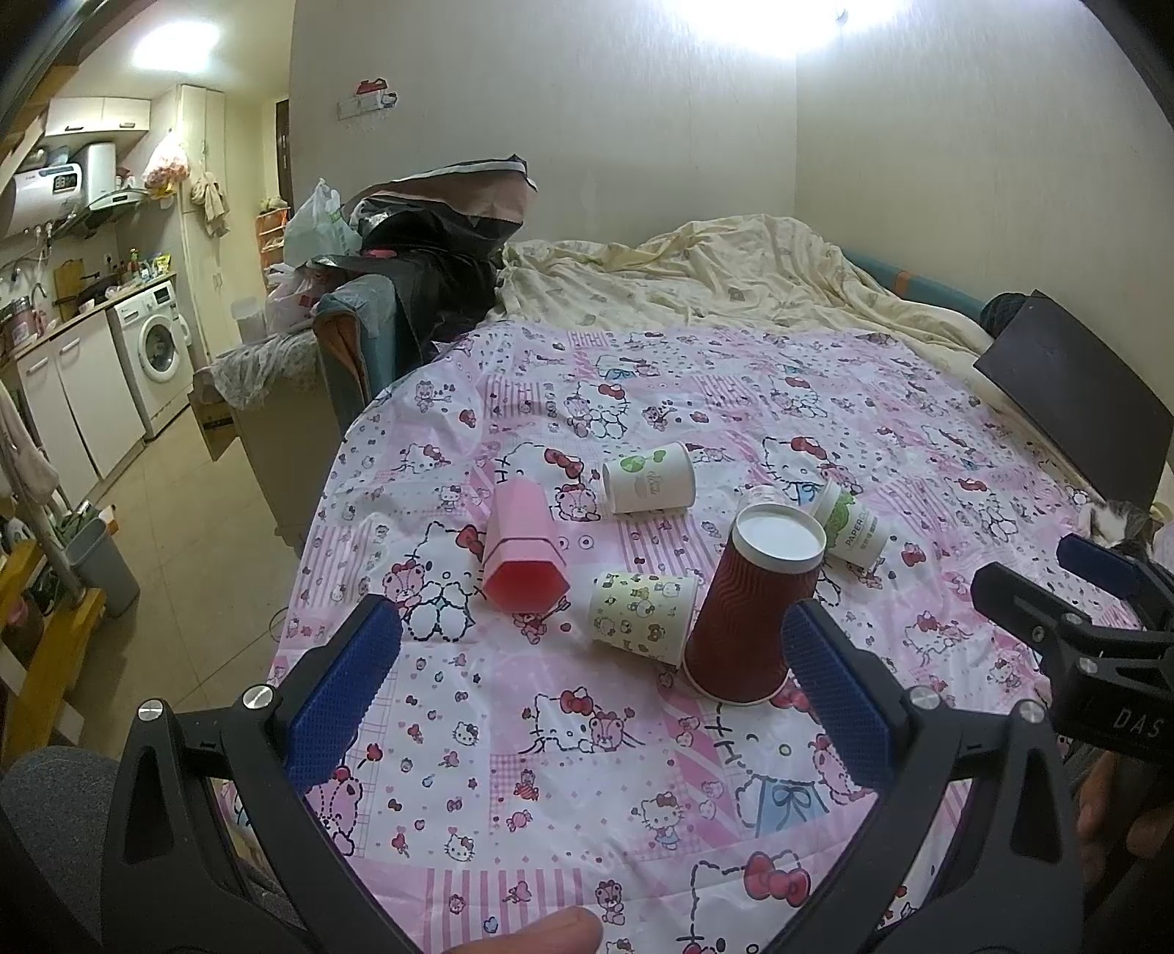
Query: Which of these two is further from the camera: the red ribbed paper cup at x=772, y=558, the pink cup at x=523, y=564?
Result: the pink cup
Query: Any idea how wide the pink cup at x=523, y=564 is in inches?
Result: 2.3in
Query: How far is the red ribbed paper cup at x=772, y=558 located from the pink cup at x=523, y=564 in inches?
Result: 7.0in
